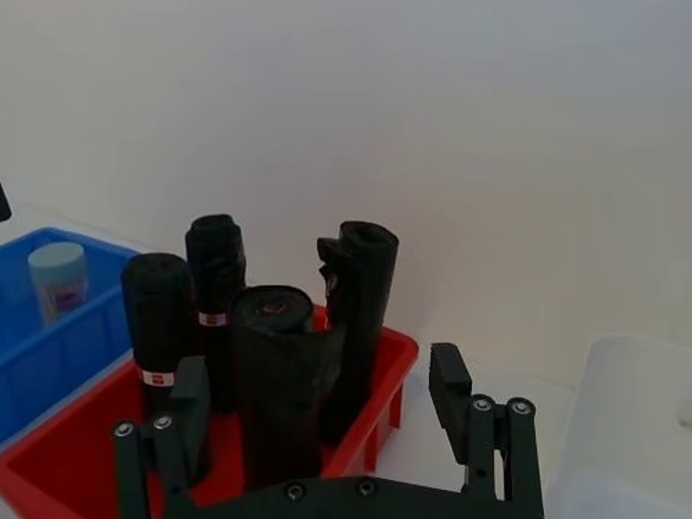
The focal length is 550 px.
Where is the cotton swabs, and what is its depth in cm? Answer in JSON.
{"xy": [57, 277], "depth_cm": 50.7}
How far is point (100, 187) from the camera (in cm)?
73.2
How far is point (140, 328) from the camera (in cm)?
32.8
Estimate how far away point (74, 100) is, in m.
0.70
